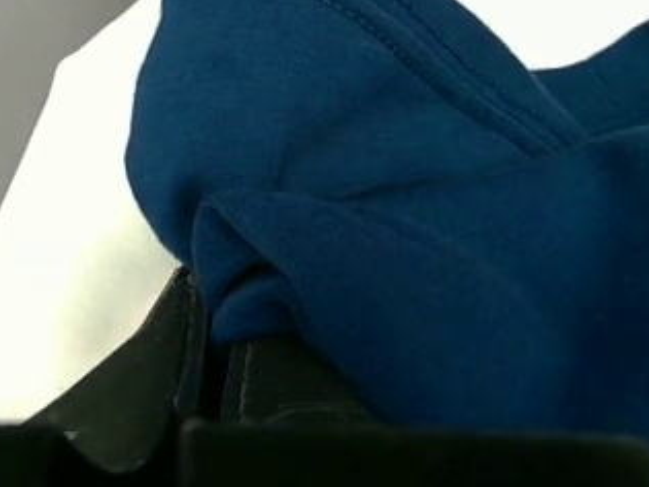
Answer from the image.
**For this image, determine the depth of the spot at pixel <23, 291>.**
207 mm

**How big is the depth gap between the spot at pixel <99, 302> and the spot at pixel <314, 176>?**
71 mm

**Relative to the spot at pixel <167, 417>, how far back does the spot at pixel <468, 128> sit?**
71 mm

**What distance is the spot at pixel <13, 207> from the camera at?**
211 mm

**The spot at pixel <209, 300>: less than 260 mm from camera? Yes or no?**
Yes

**What's the 3D distance the spot at pixel <209, 300> to the spot at pixel <23, 291>?**
106 mm

